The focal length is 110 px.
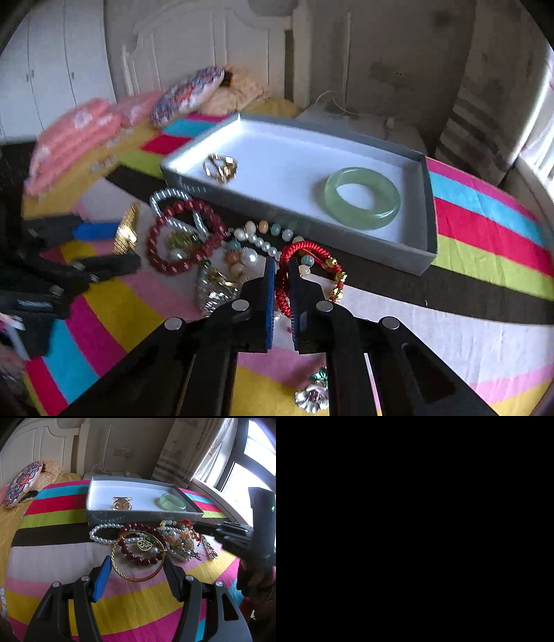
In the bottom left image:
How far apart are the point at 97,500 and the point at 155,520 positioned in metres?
0.143

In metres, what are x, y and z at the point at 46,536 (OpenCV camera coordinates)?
(-0.159, 0.008, 0.134)

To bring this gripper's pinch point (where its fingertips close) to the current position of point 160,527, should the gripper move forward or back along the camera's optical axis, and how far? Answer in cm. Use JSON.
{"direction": "forward", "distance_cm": 7.3}

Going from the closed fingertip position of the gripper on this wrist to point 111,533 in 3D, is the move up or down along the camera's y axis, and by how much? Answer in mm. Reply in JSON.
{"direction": "up", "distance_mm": 31}

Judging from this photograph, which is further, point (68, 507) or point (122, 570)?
point (68, 507)

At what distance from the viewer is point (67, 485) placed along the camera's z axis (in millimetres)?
261

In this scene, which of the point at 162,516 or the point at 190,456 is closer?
the point at 162,516

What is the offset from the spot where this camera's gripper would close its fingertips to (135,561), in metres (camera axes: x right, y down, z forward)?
(-0.003, 0.007, 0.013)

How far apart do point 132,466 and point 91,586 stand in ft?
3.581

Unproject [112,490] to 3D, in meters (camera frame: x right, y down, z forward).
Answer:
(-0.070, -0.115, 0.278)

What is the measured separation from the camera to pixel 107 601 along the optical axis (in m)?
0.102

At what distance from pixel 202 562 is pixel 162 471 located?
791mm

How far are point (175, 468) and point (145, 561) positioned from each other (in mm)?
834

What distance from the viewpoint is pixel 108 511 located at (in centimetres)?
16.5

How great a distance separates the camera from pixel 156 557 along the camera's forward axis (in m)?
0.153

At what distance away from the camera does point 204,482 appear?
0.692 m

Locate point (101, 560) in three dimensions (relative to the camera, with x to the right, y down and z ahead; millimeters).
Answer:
(-50, 40, 139)

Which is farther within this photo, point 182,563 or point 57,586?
point 182,563

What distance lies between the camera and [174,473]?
726 millimetres

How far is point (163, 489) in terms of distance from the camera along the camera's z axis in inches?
14.17

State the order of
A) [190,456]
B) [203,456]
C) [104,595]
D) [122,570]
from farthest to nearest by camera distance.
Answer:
[190,456], [203,456], [122,570], [104,595]

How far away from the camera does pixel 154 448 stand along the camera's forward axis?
816mm

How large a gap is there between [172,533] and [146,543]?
0.192 feet

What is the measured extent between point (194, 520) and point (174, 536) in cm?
12.0

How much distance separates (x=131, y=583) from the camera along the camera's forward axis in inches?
4.97

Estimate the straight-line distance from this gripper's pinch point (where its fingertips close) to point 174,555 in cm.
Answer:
7.4

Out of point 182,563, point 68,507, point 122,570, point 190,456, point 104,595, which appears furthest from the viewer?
point 190,456
